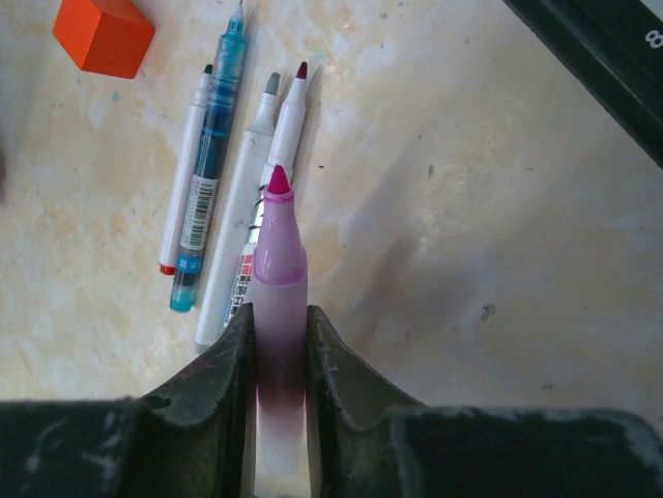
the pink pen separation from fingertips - 4.3 cm
